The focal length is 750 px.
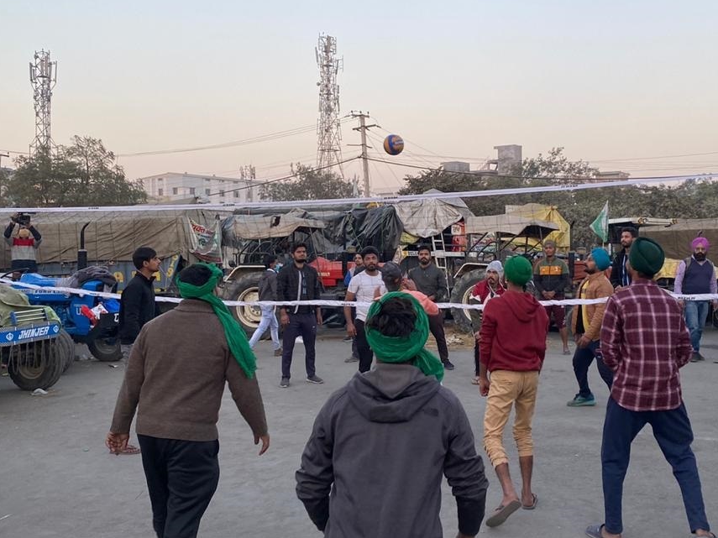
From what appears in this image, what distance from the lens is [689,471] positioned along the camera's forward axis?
14.3 feet

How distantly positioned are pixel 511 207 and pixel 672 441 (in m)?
15.6

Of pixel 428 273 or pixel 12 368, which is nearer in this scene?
pixel 12 368

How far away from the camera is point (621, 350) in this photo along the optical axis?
4.49m

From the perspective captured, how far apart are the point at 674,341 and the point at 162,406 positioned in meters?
2.93

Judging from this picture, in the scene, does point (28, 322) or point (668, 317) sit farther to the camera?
point (28, 322)

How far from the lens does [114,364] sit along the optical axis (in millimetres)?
11315

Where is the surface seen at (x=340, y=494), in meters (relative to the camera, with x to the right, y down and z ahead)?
(-0.06, 0.71, 2.38)

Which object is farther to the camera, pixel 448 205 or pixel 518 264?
pixel 448 205

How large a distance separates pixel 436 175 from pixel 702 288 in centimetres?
2656

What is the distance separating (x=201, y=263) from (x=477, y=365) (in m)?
6.22

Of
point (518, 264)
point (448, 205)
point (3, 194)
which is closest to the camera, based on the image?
point (518, 264)

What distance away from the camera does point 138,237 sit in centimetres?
1663

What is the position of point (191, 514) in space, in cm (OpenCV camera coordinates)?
(-83, 122, 384)

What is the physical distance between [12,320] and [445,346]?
17.1 feet

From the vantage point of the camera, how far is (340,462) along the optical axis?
94.4 inches

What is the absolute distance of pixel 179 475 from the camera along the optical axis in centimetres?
385

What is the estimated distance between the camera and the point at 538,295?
38.5 ft

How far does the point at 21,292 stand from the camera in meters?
9.48

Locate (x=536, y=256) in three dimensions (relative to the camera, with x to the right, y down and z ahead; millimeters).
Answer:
(3286, -234, 13769)

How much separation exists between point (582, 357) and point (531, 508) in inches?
123

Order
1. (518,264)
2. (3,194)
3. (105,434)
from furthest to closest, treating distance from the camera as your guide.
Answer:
(3,194), (105,434), (518,264)

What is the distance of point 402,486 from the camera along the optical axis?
229cm
